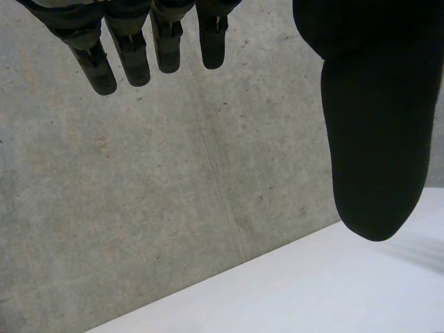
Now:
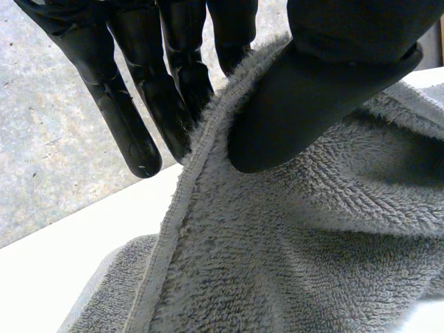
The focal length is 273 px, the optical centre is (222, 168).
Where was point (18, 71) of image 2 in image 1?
[160, 183]
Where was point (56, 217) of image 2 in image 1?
[167, 292]
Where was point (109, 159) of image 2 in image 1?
[210, 248]
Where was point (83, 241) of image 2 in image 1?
[196, 324]
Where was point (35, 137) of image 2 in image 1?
[162, 229]
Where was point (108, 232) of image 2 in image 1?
[215, 319]
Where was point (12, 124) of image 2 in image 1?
[150, 220]
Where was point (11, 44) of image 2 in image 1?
[159, 166]
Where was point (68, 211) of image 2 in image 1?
[175, 288]
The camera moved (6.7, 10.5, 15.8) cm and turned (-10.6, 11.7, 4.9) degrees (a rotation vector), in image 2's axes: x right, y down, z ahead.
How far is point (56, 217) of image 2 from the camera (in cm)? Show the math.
Match in image 1: (167, 292)
Lens distortion: small
Without the rotation = (167, 292) rotated by (10.6, -11.7, -4.9) degrees = (120, 247)
Shift in x = 120 - 56 = 64 px
Pixels from centre = 120 - 222 = -102 px
Depth = (focal length × move right - pixels from centre × move ahead) / shift = (273 × 6.7 - (-102) × 15.8) / 64 = (1829.1 - (-1611.6)) / 64 = 3440.7 / 64 = 53.8 cm
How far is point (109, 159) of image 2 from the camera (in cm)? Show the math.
Match in image 1: (210, 248)
Lens distortion: small
Without the rotation = (210, 248) rotated by (10.6, -11.7, -4.9) degrees = (159, 200)
Shift in x = 159 - 109 = 50 px
Pixels from centre = 159 - 222 = -63 px
Depth = (focal length × move right - pixels from centre × move ahead) / shift = (273 × 6.7 - (-63) × 15.8) / 50 = (1829.1 - (-995.4)) / 50 = 2824.5 / 50 = 56.5 cm
